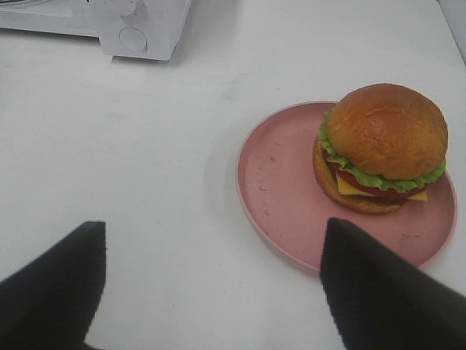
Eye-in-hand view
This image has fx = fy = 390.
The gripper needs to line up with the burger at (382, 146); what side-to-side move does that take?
Right: 14.8 cm.
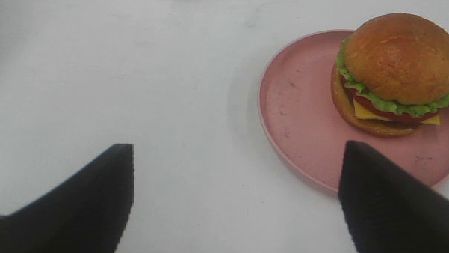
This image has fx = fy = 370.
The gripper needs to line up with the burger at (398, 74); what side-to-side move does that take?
Right: 14.9 cm.
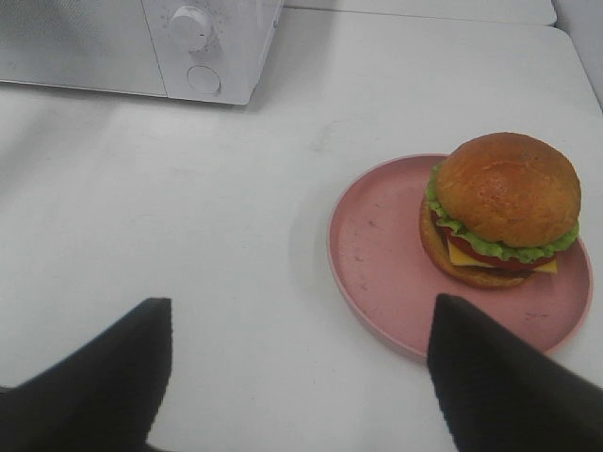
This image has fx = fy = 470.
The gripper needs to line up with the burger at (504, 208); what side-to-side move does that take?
Right: 15.0 cm.
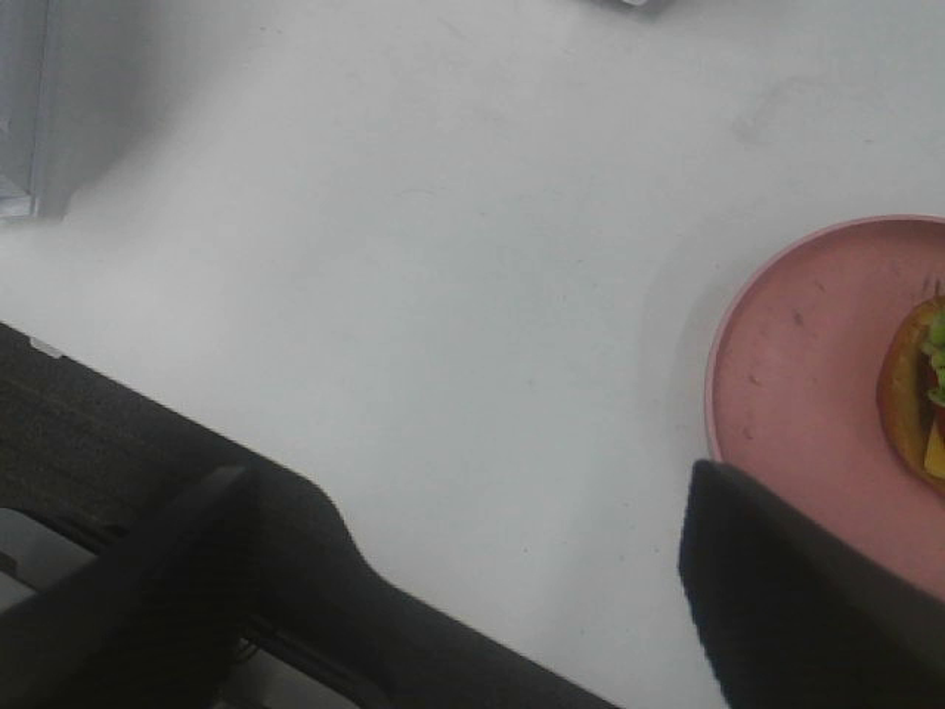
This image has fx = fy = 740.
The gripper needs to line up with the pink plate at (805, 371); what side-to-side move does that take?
Right: 17.0 cm.
